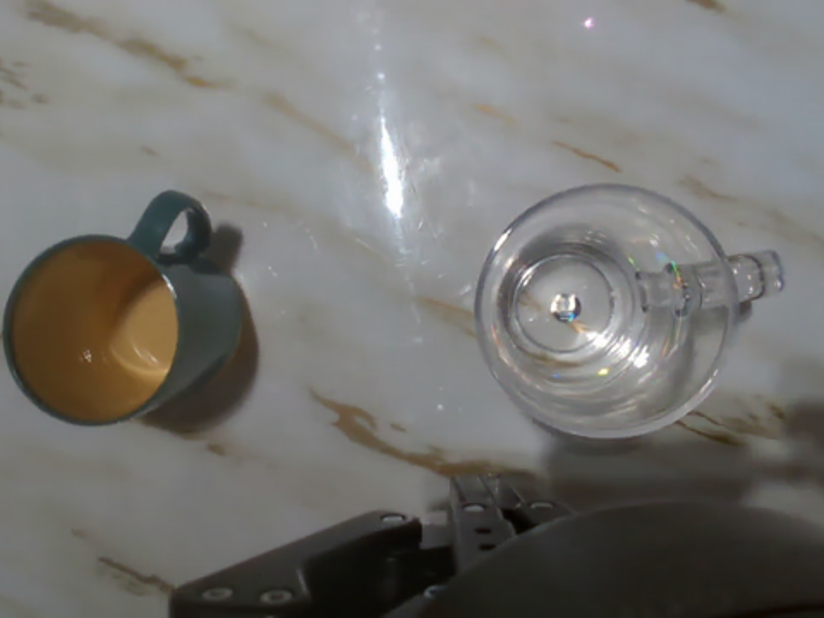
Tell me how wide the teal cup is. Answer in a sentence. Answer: The teal cup is roughly 8.2 cm across.
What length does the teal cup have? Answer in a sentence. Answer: Measured along its longest side, the teal cup is about 12.0 cm.
